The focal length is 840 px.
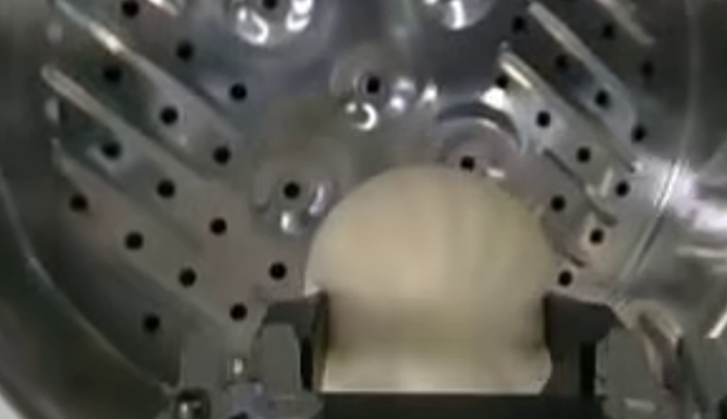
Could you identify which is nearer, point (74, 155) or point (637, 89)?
point (74, 155)

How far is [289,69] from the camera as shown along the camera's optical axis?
0.32 metres

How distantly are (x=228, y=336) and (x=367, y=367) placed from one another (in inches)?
4.41

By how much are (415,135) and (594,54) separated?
0.08 m

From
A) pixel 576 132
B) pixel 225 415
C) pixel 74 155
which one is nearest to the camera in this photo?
pixel 225 415

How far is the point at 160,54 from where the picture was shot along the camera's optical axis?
0.30m

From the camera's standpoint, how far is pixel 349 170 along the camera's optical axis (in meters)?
0.33

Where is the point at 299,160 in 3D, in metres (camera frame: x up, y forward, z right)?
(0.019, 0.324, -0.025)

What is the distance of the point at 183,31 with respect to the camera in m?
0.30

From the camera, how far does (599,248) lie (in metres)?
0.36

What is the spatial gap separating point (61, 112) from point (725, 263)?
0.25 metres

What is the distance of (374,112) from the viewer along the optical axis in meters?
0.33

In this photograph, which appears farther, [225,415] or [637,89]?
[637,89]

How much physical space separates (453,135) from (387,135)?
2.7 centimetres

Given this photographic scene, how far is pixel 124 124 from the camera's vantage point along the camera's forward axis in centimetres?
30.7

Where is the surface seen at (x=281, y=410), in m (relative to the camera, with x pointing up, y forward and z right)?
(-0.036, 0.156, -0.015)

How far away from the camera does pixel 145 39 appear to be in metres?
0.30

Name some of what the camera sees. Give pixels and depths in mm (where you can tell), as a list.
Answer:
- bun (427, 283)
- perforated tray (342, 34): 316 mm
